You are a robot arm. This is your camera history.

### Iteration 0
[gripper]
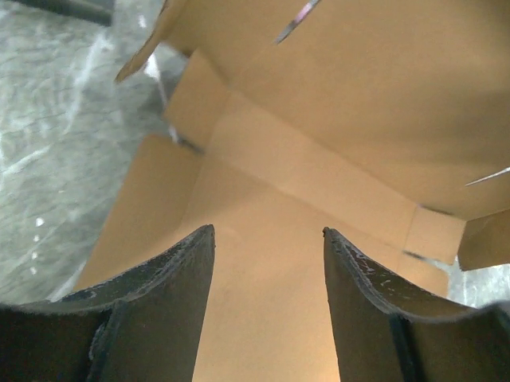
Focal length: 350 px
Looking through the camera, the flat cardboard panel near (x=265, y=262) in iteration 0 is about 29.9 cm away.

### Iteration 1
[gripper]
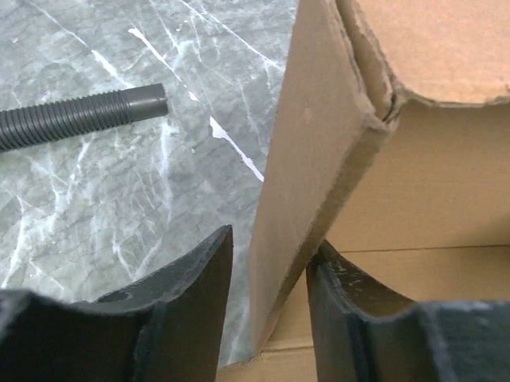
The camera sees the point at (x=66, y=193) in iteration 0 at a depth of 23.5 cm.
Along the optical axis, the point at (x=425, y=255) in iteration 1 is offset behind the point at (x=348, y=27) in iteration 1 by 17.3 cm.
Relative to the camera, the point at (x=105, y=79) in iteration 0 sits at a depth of 25.7 cm.
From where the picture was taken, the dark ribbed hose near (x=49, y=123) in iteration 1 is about 23.8 cm away.
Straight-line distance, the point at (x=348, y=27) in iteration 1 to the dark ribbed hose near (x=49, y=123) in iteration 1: 23.2 cm.
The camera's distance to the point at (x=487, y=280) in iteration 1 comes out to 23.4 cm.
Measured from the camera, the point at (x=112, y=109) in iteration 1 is 24.7 cm away.
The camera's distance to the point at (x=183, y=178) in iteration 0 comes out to 27.1 cm.
